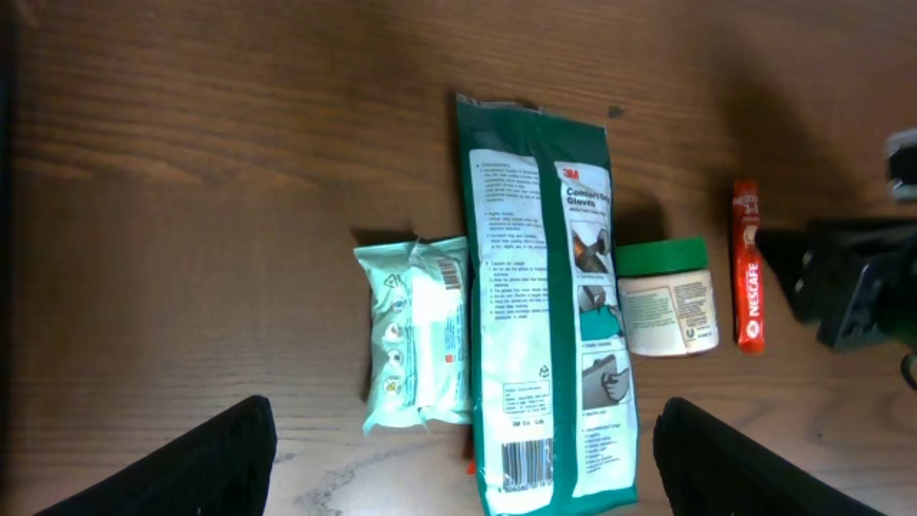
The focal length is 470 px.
- fingertip distance (the stick): 16 in
